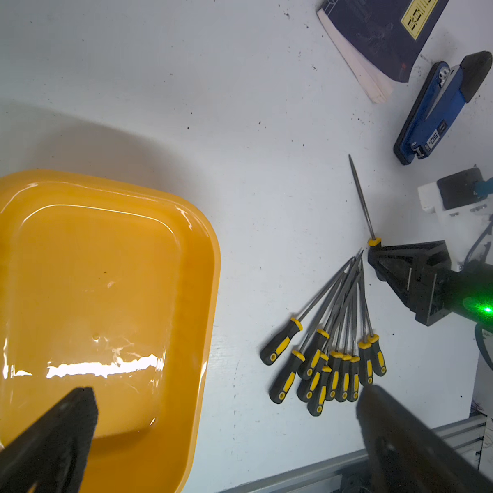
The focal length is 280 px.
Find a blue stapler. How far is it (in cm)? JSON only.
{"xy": [450, 86], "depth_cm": 37.0}
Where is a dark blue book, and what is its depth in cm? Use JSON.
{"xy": [387, 28], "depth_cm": 33.7}
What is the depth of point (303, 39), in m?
0.311
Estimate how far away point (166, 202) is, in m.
0.207
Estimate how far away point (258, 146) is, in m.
0.299
